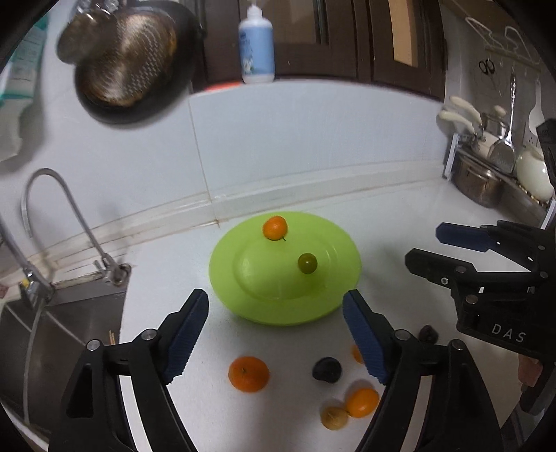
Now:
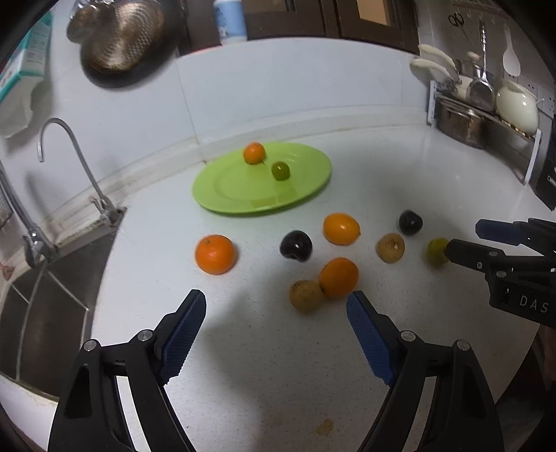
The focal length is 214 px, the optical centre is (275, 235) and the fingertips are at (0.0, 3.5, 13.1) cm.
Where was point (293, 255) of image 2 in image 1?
[324, 379]
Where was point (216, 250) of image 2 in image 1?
[251, 377]
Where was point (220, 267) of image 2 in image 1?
[253, 388]
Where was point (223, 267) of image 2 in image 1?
[257, 388]
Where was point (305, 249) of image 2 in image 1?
[335, 376]
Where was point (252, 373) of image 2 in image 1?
out of view
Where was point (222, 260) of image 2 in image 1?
[255, 383]
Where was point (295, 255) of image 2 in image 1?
[326, 379]
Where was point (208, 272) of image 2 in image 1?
[241, 390]
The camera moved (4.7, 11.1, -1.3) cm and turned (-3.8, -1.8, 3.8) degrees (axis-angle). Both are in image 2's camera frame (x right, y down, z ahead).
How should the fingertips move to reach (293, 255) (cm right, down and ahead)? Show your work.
Match in image 1: (324, 379)
Lens distortion: too large to triangulate
Depth ~ 19.6 cm
Right of the camera = (x - centre x) * depth / focal length = (293 - 275) * 19.6 / 214 = 1.6 cm
Down from the camera = (y - centre y) * depth / focal length = (255 - 235) * 19.6 / 214 = 1.8 cm
From the fingertips = (right, down, depth) - fingertips = (1.6, 1.8, 19.6) - (0.0, 3.5, 13.1) = (1.6, -1.7, 6.5) cm
Would the fingertips close on that exact spot? no
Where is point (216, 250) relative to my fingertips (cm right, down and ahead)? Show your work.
Match in image 1: (251, 377)
Lens distortion: too large to triangulate
Depth ~ 19.2 cm
Right of the camera = (x - centre x) * depth / focal length = (216 - 275) * 19.2 / 214 = -5.3 cm
Down from the camera = (y - centre y) * depth / focal length = (250 - 235) * 19.2 / 214 = 1.3 cm
From the fingertips = (right, down, depth) - fingertips = (-5.3, 1.3, 19.2) - (0.0, 3.5, 13.1) = (-5.3, -2.2, 6.1) cm
Would the fingertips close on that exact spot? no
